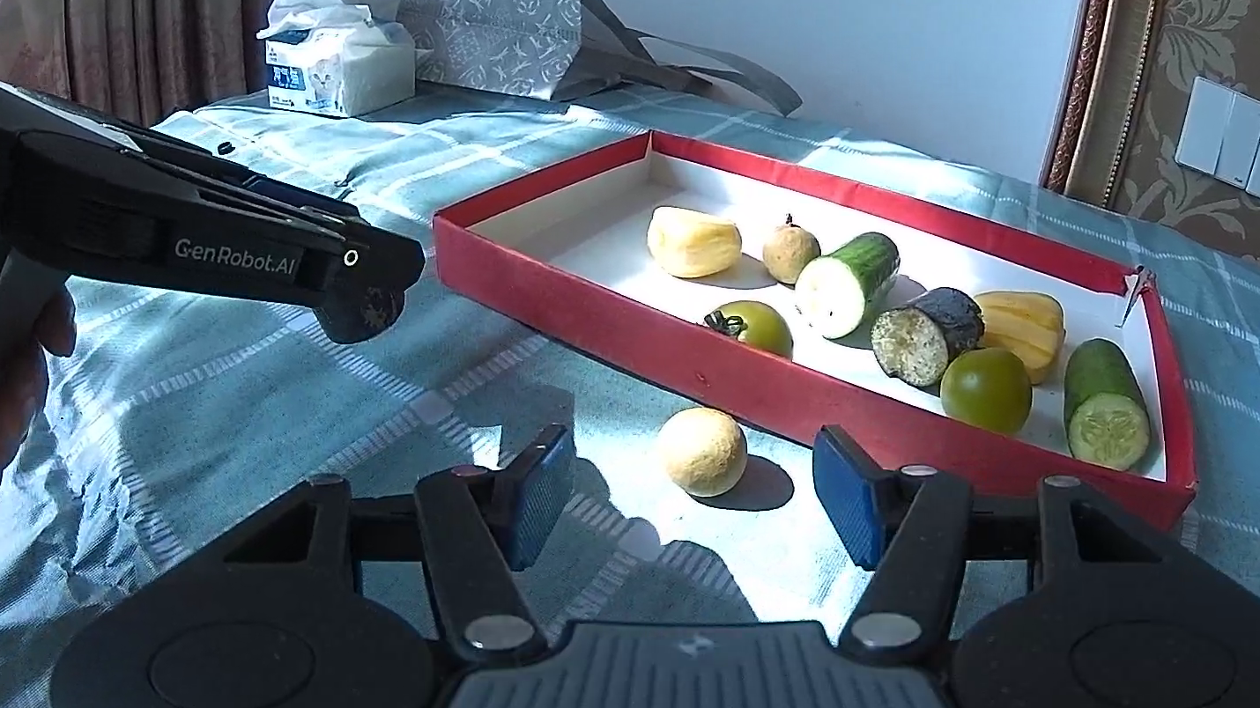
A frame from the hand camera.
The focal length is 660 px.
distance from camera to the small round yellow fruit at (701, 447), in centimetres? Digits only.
19.1
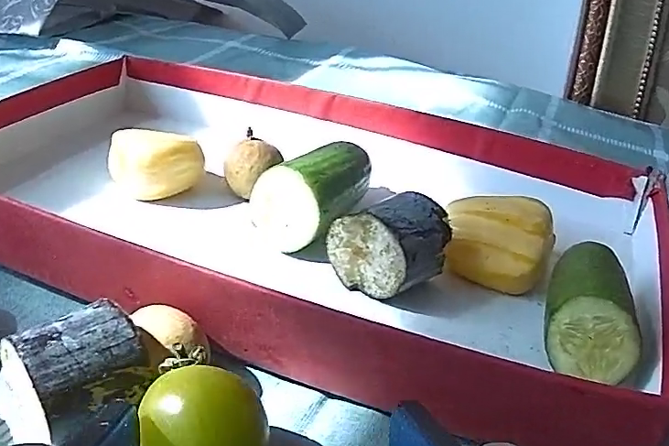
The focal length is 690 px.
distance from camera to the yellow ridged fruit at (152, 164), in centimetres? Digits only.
29.5
